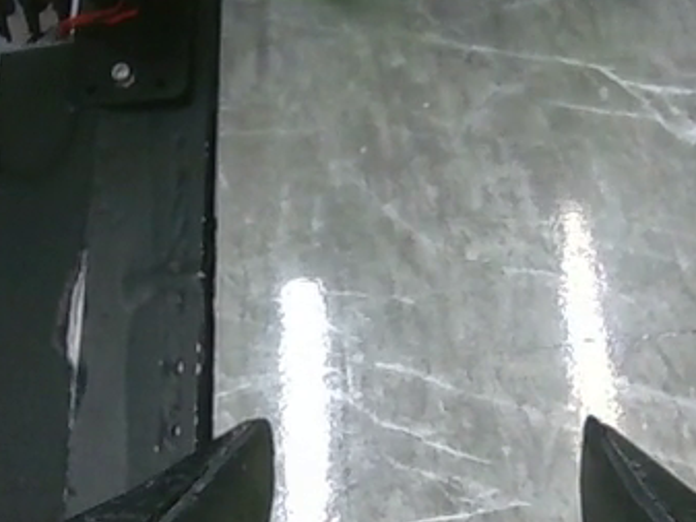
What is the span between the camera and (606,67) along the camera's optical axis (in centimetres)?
45.6

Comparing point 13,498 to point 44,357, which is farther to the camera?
point 44,357

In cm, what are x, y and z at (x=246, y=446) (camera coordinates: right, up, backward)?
(-1.6, -3.0, -13.1)

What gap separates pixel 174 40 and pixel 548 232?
24.6 cm

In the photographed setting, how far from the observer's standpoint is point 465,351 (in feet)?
1.300

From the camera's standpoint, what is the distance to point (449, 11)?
491mm

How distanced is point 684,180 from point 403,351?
0.573ft

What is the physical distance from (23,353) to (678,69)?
38.2cm

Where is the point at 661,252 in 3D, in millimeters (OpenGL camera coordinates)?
(160, 5, -401)

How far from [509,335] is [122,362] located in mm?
194

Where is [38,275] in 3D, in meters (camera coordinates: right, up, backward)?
(-0.161, -0.009, -0.450)

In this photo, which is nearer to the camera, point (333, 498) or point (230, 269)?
point (333, 498)

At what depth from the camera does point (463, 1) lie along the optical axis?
1.616ft

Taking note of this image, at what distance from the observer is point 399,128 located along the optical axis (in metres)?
0.460

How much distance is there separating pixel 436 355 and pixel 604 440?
10.89 inches

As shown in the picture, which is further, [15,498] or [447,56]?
[447,56]

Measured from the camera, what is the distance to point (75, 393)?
0.417m

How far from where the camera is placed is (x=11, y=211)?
1.546 feet

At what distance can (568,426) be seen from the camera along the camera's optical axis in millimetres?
371

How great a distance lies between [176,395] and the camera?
1.346ft

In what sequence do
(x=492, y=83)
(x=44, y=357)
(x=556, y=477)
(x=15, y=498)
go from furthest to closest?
(x=492, y=83)
(x=44, y=357)
(x=15, y=498)
(x=556, y=477)

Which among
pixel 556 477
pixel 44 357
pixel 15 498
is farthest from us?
pixel 44 357

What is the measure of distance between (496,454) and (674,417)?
0.283 feet
